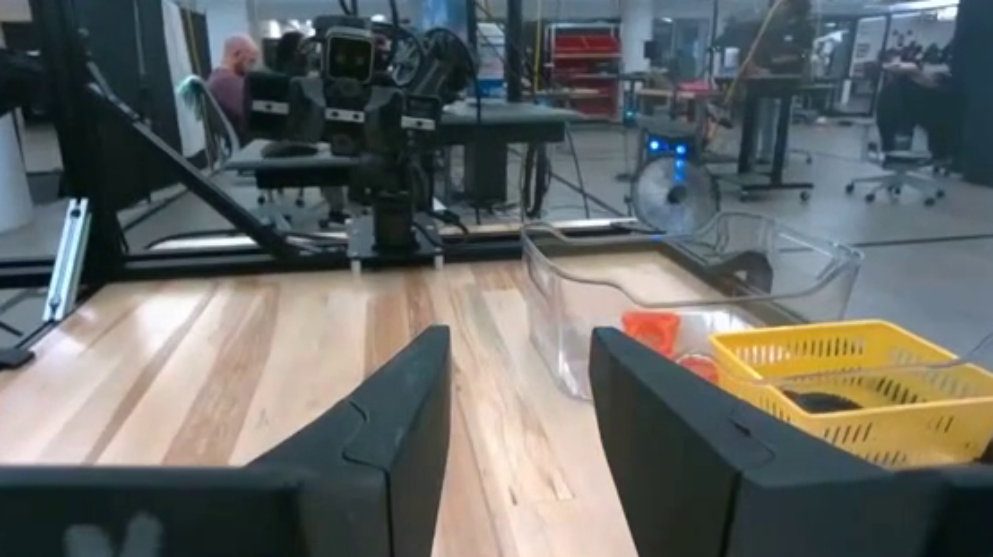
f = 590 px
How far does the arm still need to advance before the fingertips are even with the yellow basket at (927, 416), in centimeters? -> The along-axis distance from the fingertips to the yellow basket at (927, 416) works out to 19.0 centimeters.
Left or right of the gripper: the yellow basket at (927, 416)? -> Measured against the claw, the yellow basket at (927, 416) lies right.
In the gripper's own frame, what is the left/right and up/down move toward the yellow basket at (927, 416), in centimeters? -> To line the gripper up with the yellow basket at (927, 416) in its own frame, it should move 26.3 centimeters to the right and 15.9 centimeters down.
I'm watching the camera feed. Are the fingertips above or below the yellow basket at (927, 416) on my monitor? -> The fingertips appear above the yellow basket at (927, 416) in the picture.
